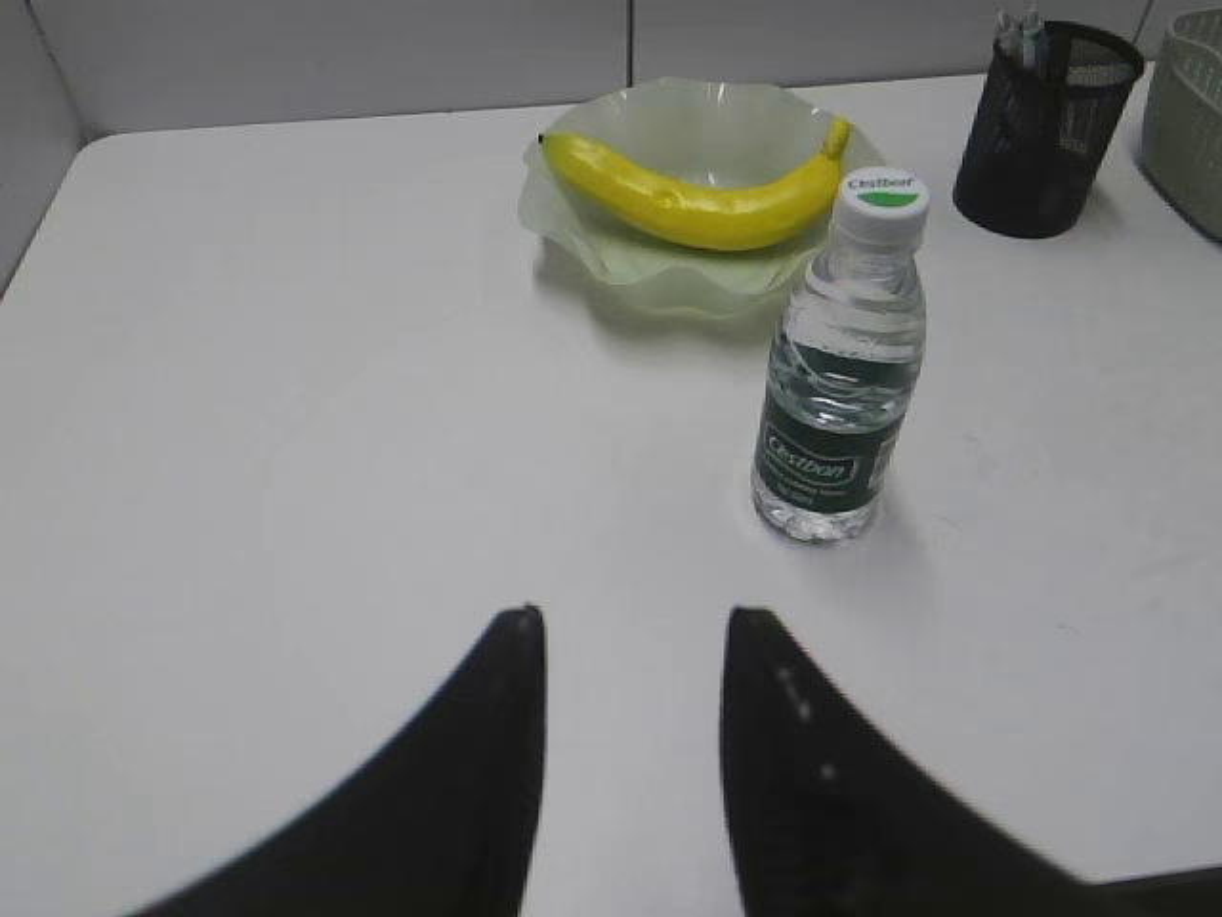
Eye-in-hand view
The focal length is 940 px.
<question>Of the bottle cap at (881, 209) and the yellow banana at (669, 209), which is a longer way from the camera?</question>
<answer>yellow banana</answer>
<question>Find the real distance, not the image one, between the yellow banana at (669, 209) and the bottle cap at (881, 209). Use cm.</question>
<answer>24.8</answer>
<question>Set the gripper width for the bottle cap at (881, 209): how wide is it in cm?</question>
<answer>3.0</answer>
